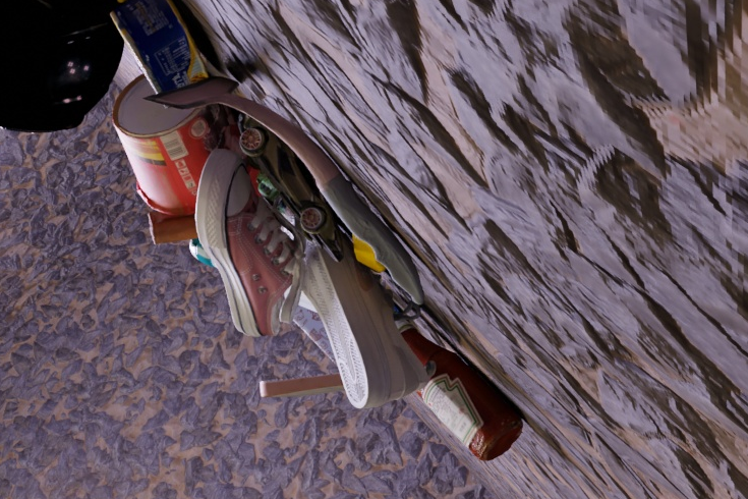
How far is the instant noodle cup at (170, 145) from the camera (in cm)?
98.1
